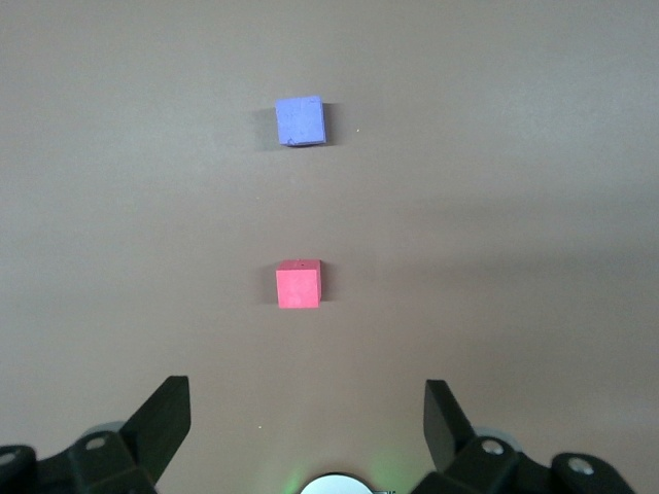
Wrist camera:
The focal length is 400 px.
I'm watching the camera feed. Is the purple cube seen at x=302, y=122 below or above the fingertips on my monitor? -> In the picture, the purple cube seen at x=302, y=122 is above the fingertips.
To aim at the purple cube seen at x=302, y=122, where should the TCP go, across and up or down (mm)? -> The offset is 31 mm to the left and 201 mm up.
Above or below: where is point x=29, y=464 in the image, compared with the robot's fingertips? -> In the image, point x=29, y=464 is below the robot's fingertips.
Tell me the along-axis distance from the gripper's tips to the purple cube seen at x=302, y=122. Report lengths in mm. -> Something like 388 mm.
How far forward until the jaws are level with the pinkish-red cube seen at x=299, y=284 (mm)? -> 421 mm more.
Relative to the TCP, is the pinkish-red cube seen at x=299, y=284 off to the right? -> no
